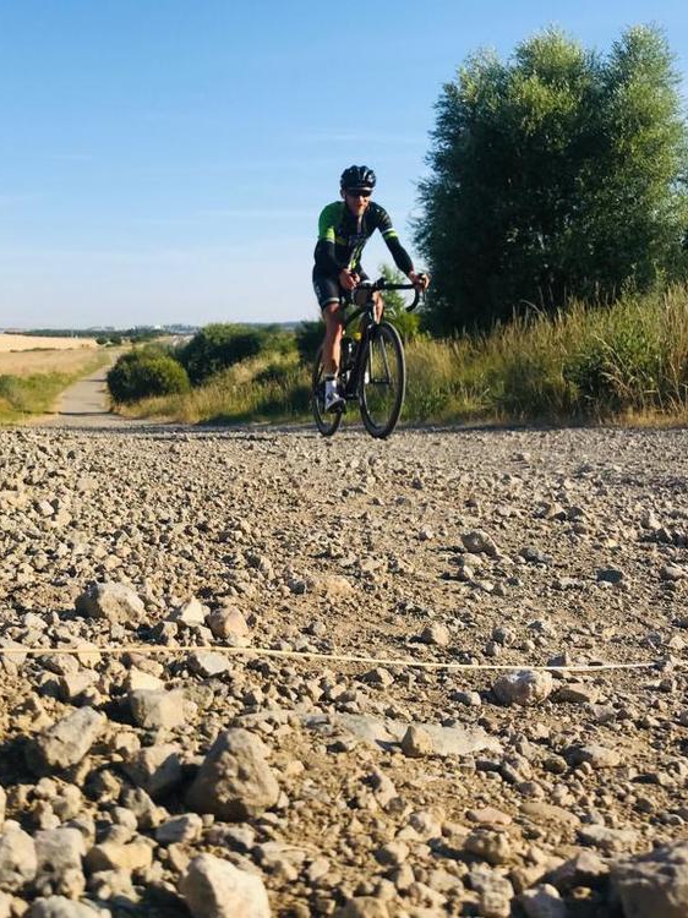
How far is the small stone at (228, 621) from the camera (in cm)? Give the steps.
Edge pixels: (207, 623), (248, 623)
Real span ≈ 13.2 cm
Span in the image = 248 - 207 = 41 px
Focal length ≈ 960 px
Depth = focal length * real span / span in the image = 960 * 13.2 / 41 = 309.1 cm
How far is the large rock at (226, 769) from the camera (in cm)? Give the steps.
Edge pixels: (186, 791), (280, 791)
Real span ≈ 19.3 cm
Span in the image = 280 - 186 = 94 px
Depth = focal length * real span / span in the image = 960 * 19.3 / 94 = 197.1 cm
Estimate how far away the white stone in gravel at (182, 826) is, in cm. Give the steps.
Edge pixels: (154, 835), (203, 825)
Real span ≈ 9.8 cm
Span in the image = sqrt((203 - 154)^2 + (835 - 825)^2) = 50 px
Depth = focal length * real span / span in the image = 960 * 9.8 / 50 = 188.2 cm
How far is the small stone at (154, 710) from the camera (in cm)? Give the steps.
Edge pixels: (130, 710), (185, 710)
Real span ≈ 13.6 cm
Span in the image = 185 - 130 = 55 px
Depth = focal length * real span / span in the image = 960 * 13.6 / 55 = 237.4 cm
